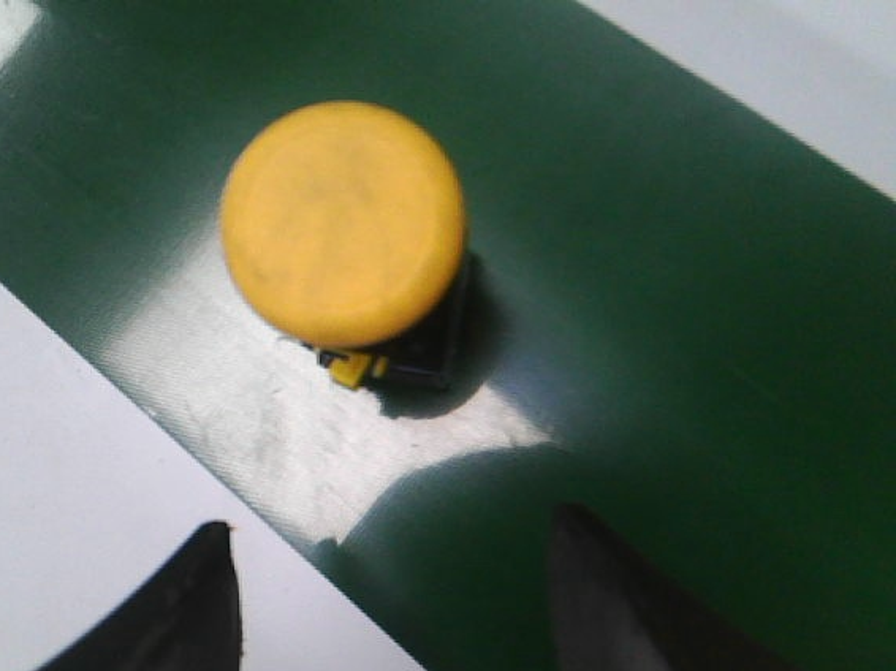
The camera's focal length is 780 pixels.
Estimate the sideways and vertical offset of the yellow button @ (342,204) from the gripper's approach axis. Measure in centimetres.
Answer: Left 0.9 cm, then up 5.2 cm.
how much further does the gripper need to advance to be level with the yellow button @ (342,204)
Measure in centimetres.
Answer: About 1.9 cm.
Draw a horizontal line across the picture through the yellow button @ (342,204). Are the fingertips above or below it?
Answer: Below.
